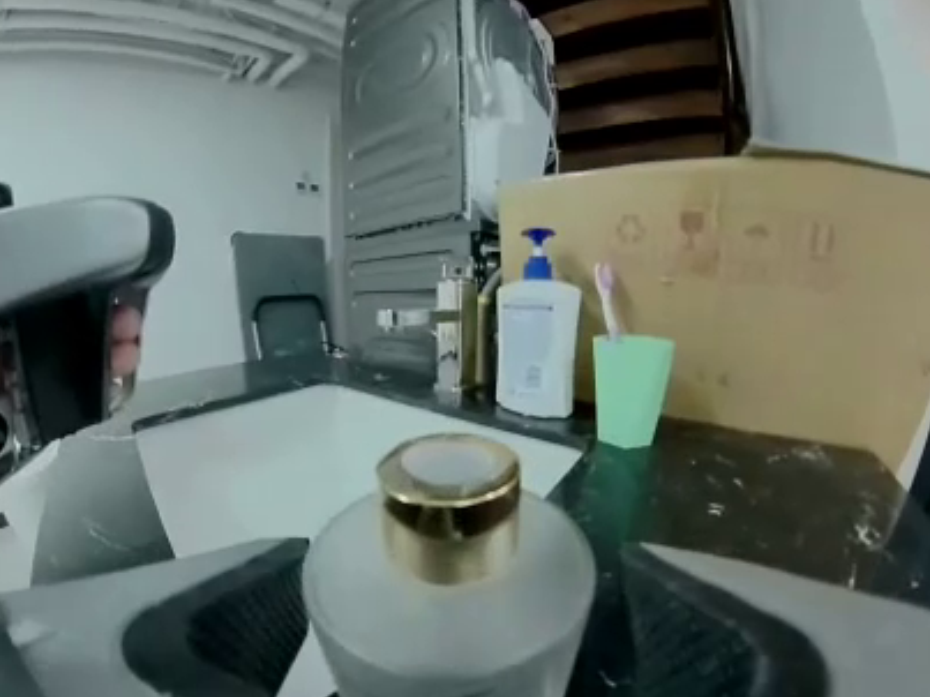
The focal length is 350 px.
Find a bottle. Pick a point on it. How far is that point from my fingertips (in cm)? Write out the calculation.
Where the fingertips would meet: pixel (437, 526), depth ~ 10.7 cm
Bottle: pixel (538, 310), depth ~ 35.0 cm
Ahead = object depth - fingertip depth = 35.0 - 10.7 = 24.3 cm
Right of the fingertips ~ 9.0 cm
Down from the fingertips ~ -10.8 cm
Distance = sqrt(ahead**2 + right**2 + down**2) = sqrt(24.3**2 + 9.0**2 + (-10.8)**2) = 28.1 cm
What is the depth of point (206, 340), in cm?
197.6
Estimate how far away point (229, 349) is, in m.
2.105
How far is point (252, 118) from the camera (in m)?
1.992
